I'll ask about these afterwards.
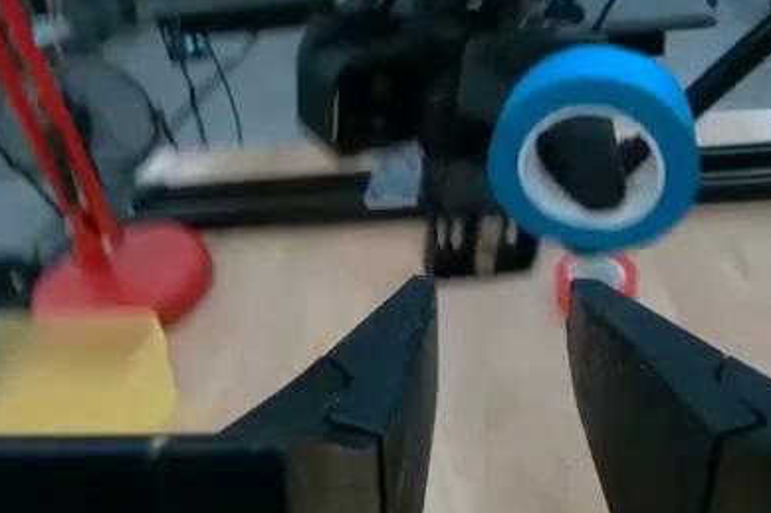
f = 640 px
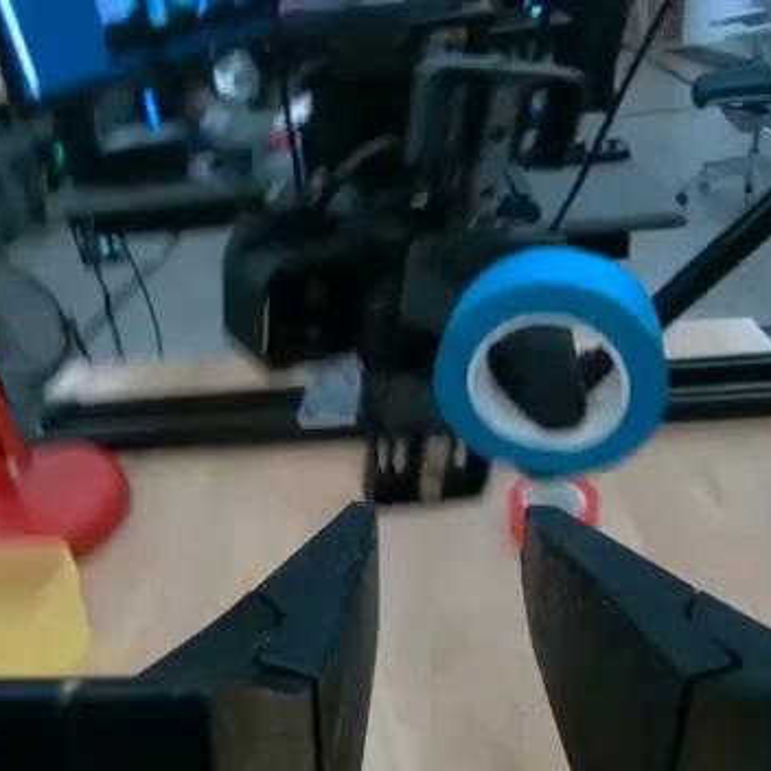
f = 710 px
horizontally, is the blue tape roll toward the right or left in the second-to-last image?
Right.
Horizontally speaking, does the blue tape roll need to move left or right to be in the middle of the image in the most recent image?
Left.
